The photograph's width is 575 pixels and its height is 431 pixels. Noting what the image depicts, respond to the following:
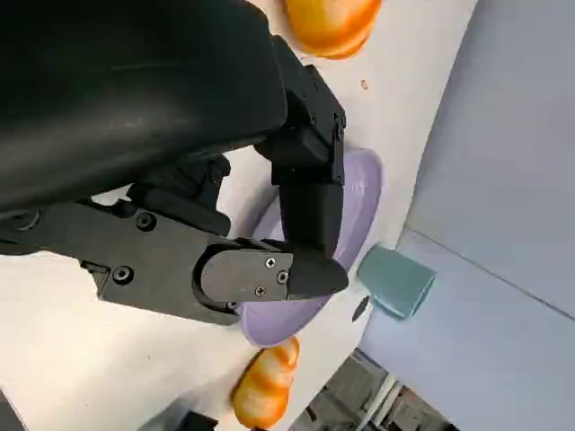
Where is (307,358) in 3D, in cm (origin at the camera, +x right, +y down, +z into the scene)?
(2.3, 21.6, 53.5)

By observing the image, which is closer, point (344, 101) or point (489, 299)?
point (344, 101)

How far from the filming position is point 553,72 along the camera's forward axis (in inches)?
15.71

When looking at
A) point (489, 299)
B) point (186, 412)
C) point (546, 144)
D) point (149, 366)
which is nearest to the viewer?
point (149, 366)

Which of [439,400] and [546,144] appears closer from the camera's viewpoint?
[546,144]

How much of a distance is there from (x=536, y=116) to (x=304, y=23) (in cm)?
37.6

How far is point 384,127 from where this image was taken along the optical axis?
0.362 m

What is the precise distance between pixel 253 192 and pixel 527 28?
397 millimetres

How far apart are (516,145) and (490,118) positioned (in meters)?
0.048

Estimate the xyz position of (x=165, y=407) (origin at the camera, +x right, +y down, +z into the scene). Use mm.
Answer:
(-97, 147, 269)

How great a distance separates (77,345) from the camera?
17.4cm

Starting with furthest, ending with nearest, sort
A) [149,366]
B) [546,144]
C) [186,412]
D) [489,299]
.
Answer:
[489,299] → [546,144] → [186,412] → [149,366]

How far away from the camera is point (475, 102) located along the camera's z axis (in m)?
0.468

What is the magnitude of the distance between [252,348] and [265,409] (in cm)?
6.2

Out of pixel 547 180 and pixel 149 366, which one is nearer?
pixel 149 366

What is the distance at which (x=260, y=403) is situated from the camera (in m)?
0.350

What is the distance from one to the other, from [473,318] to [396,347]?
19.8 centimetres

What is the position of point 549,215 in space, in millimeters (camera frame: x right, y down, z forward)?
(328, -1, 447)

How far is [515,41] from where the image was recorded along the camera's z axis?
1.365 feet

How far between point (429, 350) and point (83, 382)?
0.619 metres

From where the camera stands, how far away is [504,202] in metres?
0.481

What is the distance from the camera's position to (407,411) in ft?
12.027

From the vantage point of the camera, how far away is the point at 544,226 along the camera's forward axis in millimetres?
455
